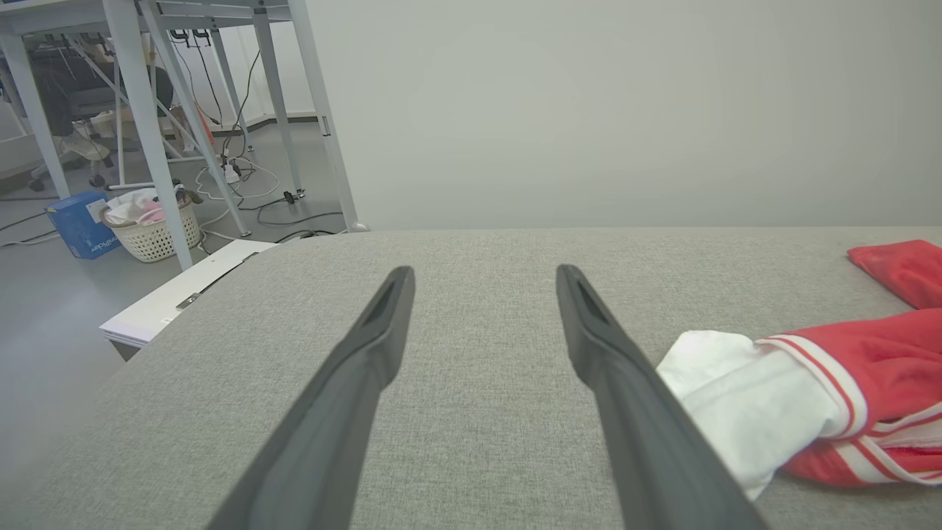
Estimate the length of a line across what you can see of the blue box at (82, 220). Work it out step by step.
True size ≈ 21.5 cm
Opposite edges: (73, 196), (96, 257)
Size in the image = √((96 - 73)² + (257 - 196)²) = 65 px
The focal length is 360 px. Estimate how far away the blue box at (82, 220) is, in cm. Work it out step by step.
Depth = focal length × true size / size in the image = 360 × 21.5 / 65 = 119.1 cm
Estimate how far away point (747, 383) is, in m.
0.190
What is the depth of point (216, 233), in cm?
125.4
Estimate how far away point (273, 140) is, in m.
2.426
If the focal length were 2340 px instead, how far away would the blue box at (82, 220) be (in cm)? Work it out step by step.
Depth = focal length × true size / size in the image = 2340 × 21.5 / 65 = 774.0 cm
